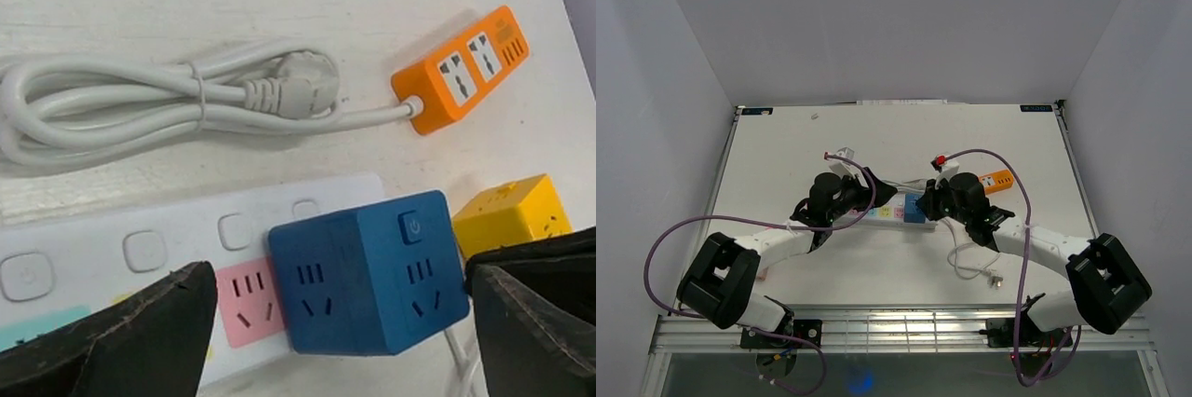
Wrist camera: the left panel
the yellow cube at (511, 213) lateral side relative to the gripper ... right
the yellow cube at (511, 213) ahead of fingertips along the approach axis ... 15.0 cm
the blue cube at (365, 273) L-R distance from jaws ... 0.7 cm to the right
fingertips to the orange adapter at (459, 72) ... 28.3 cm
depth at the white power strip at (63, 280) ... 19.2 cm
